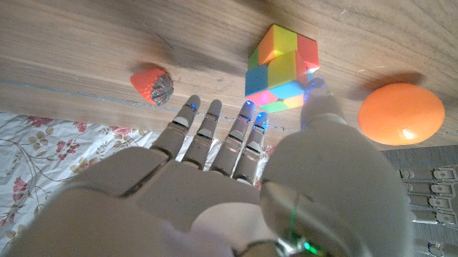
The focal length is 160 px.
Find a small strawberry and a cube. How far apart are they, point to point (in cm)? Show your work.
Small strawberry: pixel (152, 83), depth ~ 18.3 cm
Cube: pixel (283, 68), depth ~ 12.5 cm
Difference across the image ~ 13.1 cm
Depth difference = 18.3 - 12.5 = 5.8 cm
Distance = sqrt(difference across the image**2 + depth difference**2) = sqrt(13.1**2 + 5.8**2) = 14.3 cm
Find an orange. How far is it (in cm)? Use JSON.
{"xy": [401, 115], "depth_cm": 17.7}
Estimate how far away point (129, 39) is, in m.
0.158
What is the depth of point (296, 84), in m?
0.116
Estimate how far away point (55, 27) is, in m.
0.149
